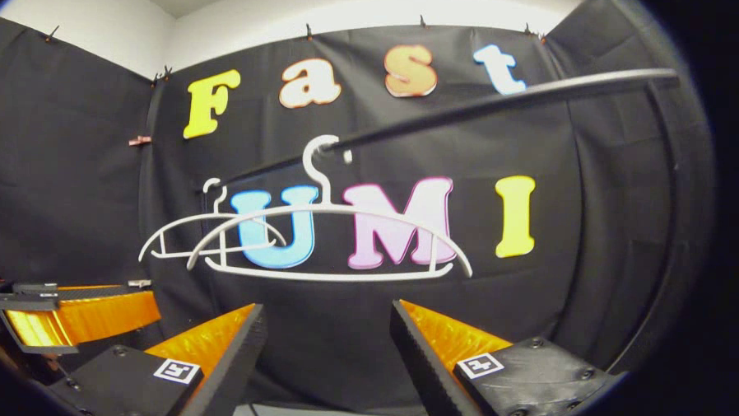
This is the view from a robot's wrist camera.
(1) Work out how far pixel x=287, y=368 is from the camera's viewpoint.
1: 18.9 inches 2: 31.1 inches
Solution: 2
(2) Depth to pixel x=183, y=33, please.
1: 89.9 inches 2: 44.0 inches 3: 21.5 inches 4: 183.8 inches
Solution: 2
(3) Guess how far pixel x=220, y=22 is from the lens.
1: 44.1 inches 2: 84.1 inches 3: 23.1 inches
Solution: 1
